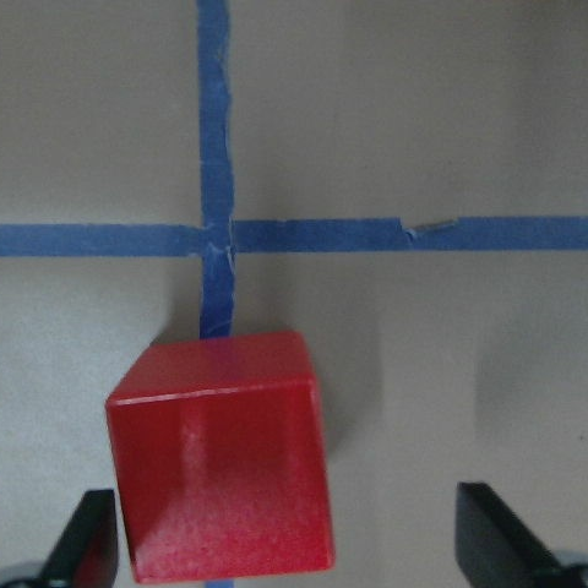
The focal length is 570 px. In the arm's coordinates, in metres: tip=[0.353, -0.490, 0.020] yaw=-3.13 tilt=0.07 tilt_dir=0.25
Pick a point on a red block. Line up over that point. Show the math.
Red block: pixel (214, 419)
Where the gripper would land: (283, 503)
Error right in the image ≈ -0.016 m
Error up in the image ≈ 0.034 m
Image right, in the arm's axes = (cos(yaw), sin(yaw)) = (cos(-3.13), sin(-3.13)) = (-1.000, -0.012)
Image up, in the arm's axes = (-sin(yaw), cos(yaw)) = (0.012, -1.000)
Move = error right × image right + error up × image up = -0.016 × (-1.000, -0.012) + 0.034 × (0.012, -1.000) = (0.016, -0.034) m
Target = tip + move = (0.353, -0.490) + (0.016, -0.034) = (0.369, -0.524) m
Length of the move = √(0.016² + (-0.034)²) = 0.038 m
Lined up already (within 0.02 m)? 0.038 ≥ 0.02, so no
